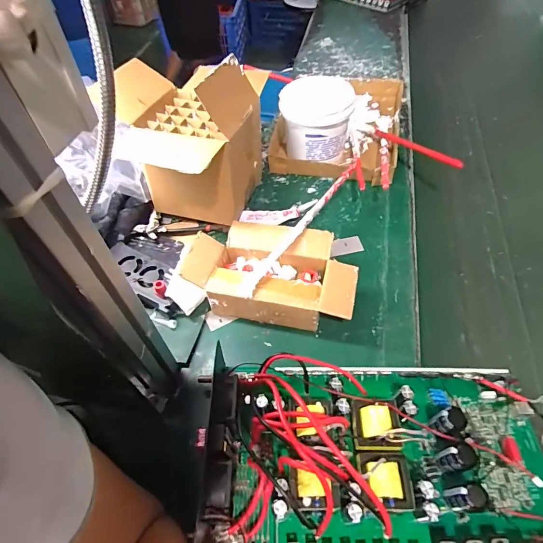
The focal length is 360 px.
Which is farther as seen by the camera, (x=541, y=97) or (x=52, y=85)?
(x=541, y=97)

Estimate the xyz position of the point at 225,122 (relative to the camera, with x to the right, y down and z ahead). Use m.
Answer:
(-0.061, -0.198, 0.473)

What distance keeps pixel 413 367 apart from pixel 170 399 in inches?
11.60

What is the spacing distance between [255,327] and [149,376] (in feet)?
0.474

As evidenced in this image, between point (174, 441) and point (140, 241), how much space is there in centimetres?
30.6

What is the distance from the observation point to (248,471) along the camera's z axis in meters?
0.368

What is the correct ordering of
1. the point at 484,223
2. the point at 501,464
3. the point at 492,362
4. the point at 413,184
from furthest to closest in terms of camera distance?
the point at 413,184 → the point at 484,223 → the point at 492,362 → the point at 501,464

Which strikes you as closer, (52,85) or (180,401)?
(52,85)

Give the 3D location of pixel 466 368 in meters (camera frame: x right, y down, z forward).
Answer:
(0.233, 0.116, 0.427)

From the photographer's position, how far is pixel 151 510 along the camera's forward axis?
11.07 inches

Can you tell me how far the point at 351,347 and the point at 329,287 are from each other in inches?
3.20

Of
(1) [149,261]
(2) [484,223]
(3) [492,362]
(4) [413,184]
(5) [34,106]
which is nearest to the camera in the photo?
(5) [34,106]

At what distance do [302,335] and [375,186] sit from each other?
31.8cm

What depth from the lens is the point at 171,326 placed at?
18.67 inches

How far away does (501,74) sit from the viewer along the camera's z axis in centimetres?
197.6

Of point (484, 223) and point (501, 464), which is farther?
point (484, 223)

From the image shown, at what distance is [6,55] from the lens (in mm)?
158

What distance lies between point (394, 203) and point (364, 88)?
352 mm

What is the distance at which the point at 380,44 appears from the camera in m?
0.982

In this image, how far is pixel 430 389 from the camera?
0.408m

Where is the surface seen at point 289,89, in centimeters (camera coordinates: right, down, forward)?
(3.1, -31.2, 61.4)

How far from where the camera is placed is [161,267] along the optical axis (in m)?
0.510

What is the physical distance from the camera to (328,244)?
0.487 m
